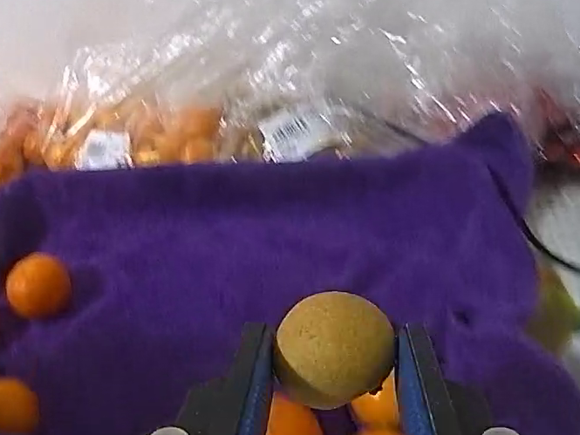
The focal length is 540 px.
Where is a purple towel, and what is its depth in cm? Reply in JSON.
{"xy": [175, 257], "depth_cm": 31.8}
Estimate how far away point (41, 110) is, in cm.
45.5
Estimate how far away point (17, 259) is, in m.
0.33
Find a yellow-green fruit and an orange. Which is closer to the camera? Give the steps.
Yellow-green fruit: at (335, 340), depth ≈ 11.1 cm
Orange: at (40, 281), depth ≈ 27.6 cm
Compare the depths: 11.1 < 27.6
Closer to the camera: yellow-green fruit
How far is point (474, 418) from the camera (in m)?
0.09
